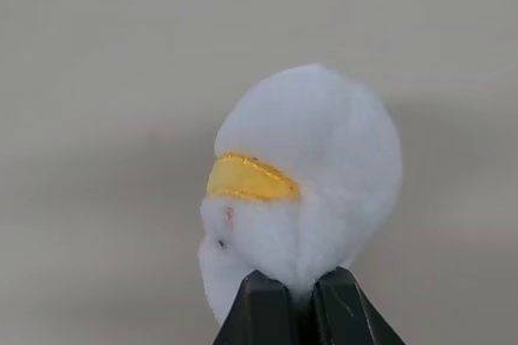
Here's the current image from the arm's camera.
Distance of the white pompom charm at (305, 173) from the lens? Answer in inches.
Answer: 3.4
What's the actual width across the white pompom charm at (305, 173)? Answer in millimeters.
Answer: 43
